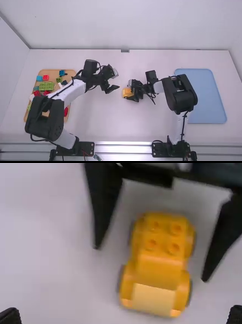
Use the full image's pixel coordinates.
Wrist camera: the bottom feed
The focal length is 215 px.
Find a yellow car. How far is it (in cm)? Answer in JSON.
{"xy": [157, 266], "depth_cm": 15.9}
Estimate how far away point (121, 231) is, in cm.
23.1
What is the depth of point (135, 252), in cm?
18.2
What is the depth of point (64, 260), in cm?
21.6
